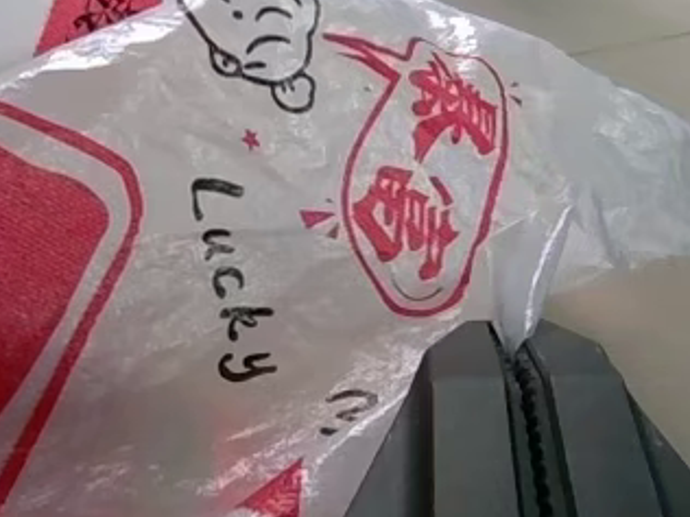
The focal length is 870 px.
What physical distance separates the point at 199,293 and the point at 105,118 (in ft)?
0.102

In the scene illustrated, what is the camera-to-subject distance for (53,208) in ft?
0.424

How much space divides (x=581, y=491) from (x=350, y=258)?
85mm

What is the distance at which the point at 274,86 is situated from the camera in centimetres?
15.5

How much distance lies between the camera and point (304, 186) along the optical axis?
0.489 ft

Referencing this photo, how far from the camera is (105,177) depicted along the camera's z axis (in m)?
0.134

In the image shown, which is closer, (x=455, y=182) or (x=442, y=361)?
(x=442, y=361)

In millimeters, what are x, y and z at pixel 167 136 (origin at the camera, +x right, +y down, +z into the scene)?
(-28, -19, 141)

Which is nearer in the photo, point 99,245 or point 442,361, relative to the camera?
point 442,361

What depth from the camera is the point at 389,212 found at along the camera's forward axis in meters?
0.154

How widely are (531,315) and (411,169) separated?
6.6cm

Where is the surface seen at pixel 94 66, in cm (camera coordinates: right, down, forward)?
(-3.9, -3.0, 14.1)

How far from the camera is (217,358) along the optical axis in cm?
13.1

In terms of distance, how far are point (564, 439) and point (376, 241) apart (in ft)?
0.272

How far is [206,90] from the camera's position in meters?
0.148

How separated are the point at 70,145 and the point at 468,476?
0.091 meters

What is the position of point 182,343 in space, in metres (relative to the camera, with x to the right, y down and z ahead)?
(-0.024, 0.013, 0.131)

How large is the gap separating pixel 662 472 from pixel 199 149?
96mm

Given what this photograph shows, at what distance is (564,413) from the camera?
0.237 feet

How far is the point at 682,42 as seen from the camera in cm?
49.7
